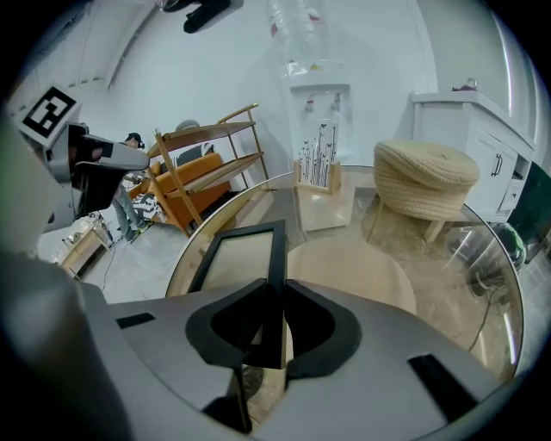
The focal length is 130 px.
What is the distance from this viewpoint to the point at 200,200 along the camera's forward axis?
0.975 metres

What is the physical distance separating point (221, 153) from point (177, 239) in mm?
881

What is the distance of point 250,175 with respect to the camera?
1.124 meters

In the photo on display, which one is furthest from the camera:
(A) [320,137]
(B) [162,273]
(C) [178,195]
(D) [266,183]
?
(B) [162,273]

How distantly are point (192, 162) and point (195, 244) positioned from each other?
0.972 metres

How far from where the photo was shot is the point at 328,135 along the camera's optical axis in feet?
0.712

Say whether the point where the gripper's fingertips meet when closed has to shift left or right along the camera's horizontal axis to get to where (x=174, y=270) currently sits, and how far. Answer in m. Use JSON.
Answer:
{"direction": "left", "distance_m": 0.146}

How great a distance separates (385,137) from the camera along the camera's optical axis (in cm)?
64.3

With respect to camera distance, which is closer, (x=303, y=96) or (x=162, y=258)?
(x=303, y=96)

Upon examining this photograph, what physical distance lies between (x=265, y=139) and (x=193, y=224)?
86.4cm

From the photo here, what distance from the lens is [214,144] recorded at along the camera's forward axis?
3.537 feet

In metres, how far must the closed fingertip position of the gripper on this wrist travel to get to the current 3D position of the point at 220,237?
0.085

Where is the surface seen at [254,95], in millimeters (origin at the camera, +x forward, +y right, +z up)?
(734, -160, 873)

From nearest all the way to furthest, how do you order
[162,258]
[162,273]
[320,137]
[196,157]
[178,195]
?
1. [320,137]
2. [178,195]
3. [162,273]
4. [162,258]
5. [196,157]

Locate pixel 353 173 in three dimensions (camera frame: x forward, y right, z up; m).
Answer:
(0.350, 0.230, 0.129)

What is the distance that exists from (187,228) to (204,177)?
0.456 m

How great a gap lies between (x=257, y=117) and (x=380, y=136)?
87.7 cm

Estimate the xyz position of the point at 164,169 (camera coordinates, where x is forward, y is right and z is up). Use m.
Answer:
(1.372, -1.486, 0.629)

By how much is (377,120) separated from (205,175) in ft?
3.804

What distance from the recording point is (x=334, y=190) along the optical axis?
0.255 meters

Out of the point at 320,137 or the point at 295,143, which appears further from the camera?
the point at 295,143

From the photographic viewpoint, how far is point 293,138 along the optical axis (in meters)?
0.486

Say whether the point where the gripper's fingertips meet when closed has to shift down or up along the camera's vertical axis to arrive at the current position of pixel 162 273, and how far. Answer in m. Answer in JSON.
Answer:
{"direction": "down", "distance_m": 0.341}

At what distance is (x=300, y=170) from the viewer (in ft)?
0.955

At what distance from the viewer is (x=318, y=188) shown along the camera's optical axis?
0.268 metres

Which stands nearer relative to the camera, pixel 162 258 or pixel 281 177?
pixel 281 177

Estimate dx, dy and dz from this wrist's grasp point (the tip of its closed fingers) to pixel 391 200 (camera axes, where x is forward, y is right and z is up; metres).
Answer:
(0.066, 0.194, 0.080)
